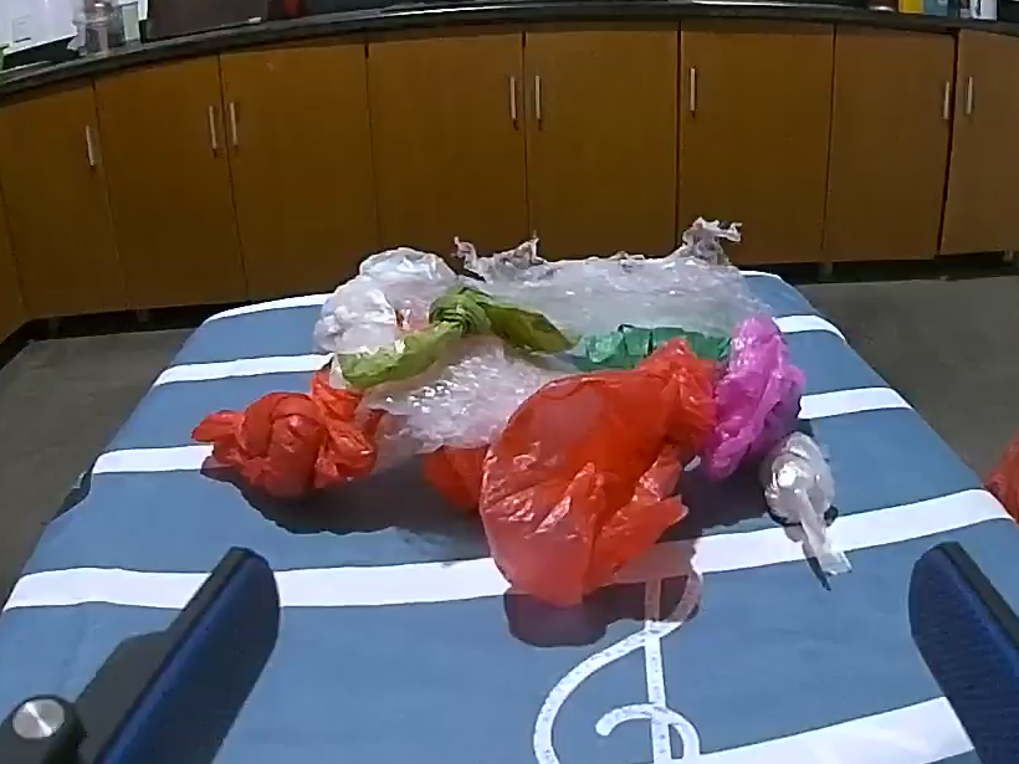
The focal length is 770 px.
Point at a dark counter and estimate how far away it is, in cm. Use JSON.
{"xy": [480, 14], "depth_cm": 166.0}
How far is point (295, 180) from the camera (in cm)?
175.3
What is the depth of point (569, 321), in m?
0.491
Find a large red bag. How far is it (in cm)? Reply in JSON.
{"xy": [592, 467], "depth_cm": 33.6}
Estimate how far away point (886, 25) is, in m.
1.787
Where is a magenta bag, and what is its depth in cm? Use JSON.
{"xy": [759, 393], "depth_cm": 39.0}
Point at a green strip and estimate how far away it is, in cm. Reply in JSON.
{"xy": [464, 321], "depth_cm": 42.5}
